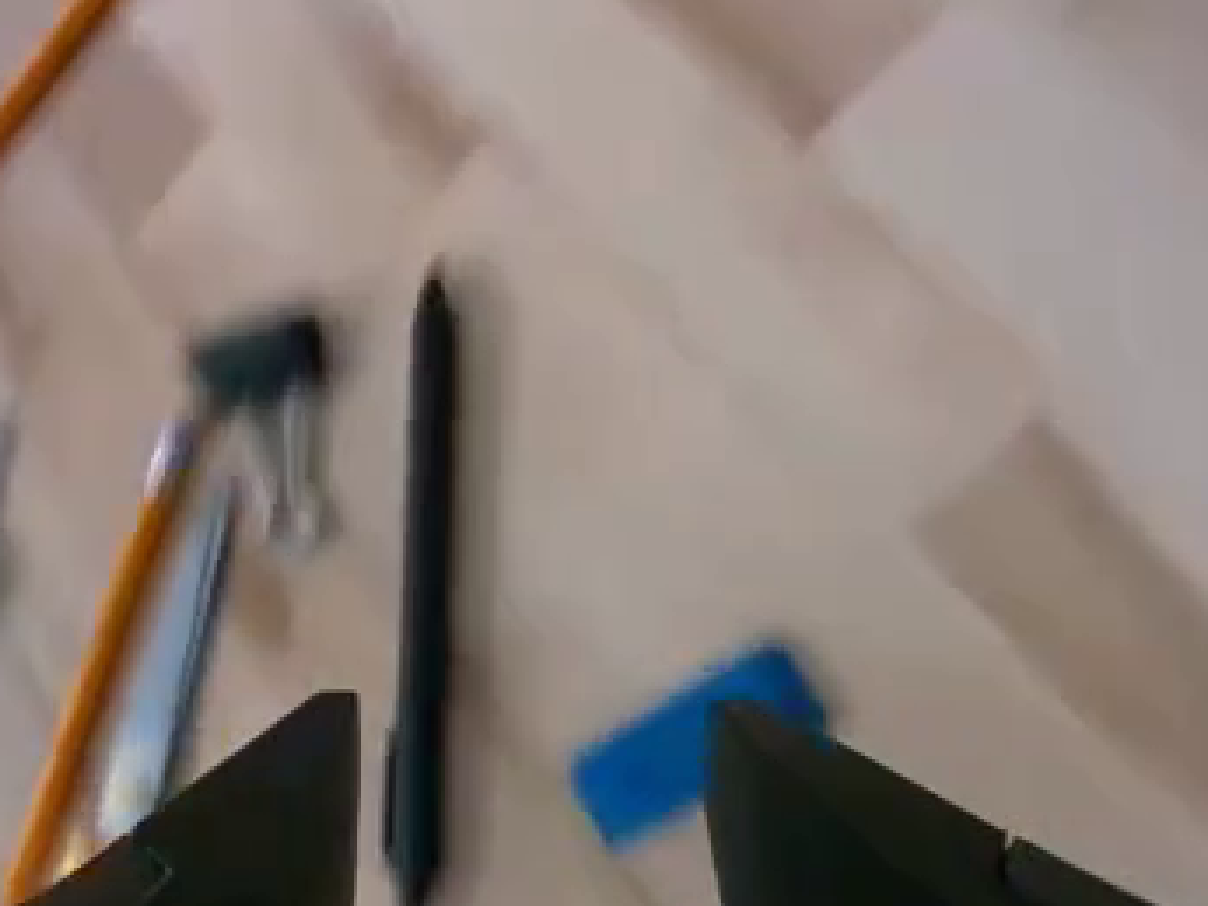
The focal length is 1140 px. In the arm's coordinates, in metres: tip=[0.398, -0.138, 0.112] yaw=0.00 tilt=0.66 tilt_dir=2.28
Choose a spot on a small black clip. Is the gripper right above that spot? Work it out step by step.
Small black clip: at (264, 376)
Going straight down, the gripper lands at: (795, 733)
Error right in the image: about -0.119 m
Error up in the image: about 0.085 m
Image right, in the arm's axes = (cos(yaw), sin(yaw)) = (cos(0.00), sin(0.00)) = (1.000, 0.000)
Image up, in the arm's axes = (-sin(yaw), cos(yaw)) = (0.000, 1.000)
Move = error right * image right + error up * image up = -0.119 * (1.000, 0.000) + 0.085 * (0.000, 1.000) = (-0.119, 0.085) m
Target = tip + move = (0.398, -0.138) + (-0.119, 0.085) = (0.279, -0.053) m
Length of the move = sqrt((-0.119)^2 + 0.085^2) = 0.146 m
Lined up (within 0.02 m)? 0.146 >= 0.02, so no
